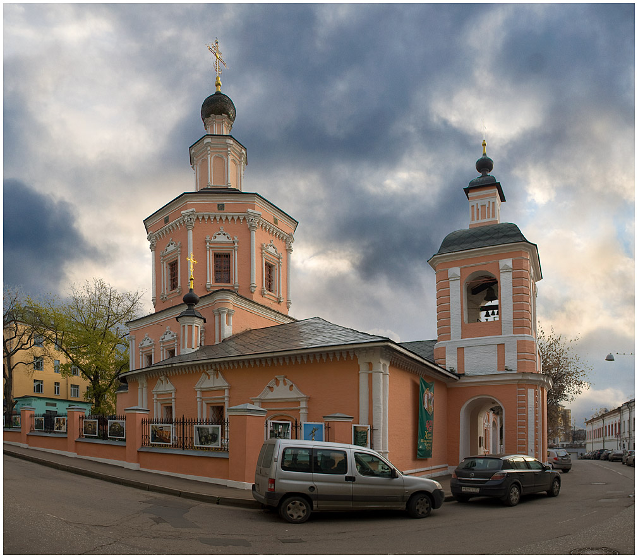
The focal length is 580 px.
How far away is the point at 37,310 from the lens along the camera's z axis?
1364 inches

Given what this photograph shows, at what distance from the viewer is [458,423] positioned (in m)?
22.5

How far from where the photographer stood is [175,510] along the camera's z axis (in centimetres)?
1134

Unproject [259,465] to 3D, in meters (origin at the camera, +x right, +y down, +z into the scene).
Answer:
(-1.18, 3.68, 11.36)

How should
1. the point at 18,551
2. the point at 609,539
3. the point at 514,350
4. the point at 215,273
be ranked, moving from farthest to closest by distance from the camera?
1. the point at 215,273
2. the point at 514,350
3. the point at 609,539
4. the point at 18,551

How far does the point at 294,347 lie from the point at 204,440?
3769mm

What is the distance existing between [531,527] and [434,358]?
14.1 m

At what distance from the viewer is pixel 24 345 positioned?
4038 cm

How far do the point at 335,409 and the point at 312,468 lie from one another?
586cm

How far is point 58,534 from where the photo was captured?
27.0ft

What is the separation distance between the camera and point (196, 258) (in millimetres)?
25984

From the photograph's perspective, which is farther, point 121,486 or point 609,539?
point 121,486

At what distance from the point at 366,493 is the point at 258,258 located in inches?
659

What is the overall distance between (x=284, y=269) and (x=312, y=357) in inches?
455

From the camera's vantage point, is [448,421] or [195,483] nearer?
[195,483]

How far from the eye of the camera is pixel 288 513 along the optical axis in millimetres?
10430

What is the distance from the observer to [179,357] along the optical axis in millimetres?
21703

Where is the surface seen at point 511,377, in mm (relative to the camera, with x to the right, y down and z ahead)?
(7337, 3759, 21938)

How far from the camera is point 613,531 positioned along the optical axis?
31.3ft

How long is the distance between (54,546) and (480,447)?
2174 centimetres

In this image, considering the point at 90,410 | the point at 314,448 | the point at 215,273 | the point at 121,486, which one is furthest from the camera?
the point at 90,410

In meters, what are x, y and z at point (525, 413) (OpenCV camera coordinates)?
(7.74, 5.05, 21.59)

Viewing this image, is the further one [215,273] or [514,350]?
[215,273]
